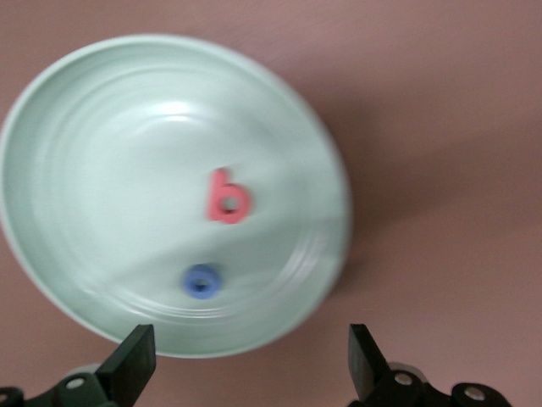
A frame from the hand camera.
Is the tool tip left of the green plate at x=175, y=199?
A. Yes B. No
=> B
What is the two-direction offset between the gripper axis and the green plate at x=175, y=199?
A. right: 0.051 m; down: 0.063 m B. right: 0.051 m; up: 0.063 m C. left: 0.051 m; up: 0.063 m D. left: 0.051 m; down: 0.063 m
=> C
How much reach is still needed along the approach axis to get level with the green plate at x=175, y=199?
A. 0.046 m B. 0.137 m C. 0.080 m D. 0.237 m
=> A
